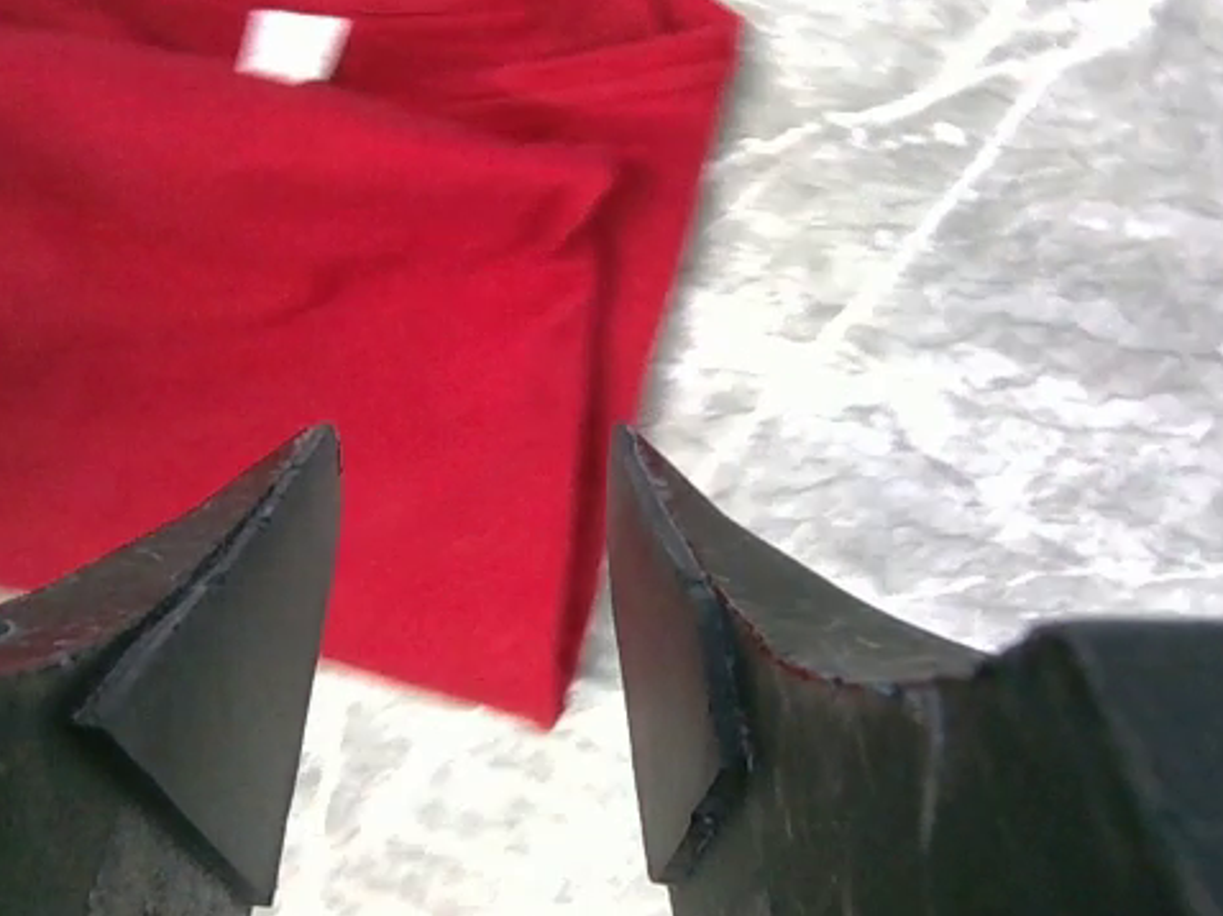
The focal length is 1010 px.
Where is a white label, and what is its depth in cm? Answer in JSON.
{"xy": [292, 49], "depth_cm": 31.5}
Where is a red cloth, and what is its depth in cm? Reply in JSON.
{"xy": [190, 257], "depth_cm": 29.2}
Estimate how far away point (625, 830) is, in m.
0.340
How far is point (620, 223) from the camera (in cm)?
28.6
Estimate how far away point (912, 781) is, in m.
0.044
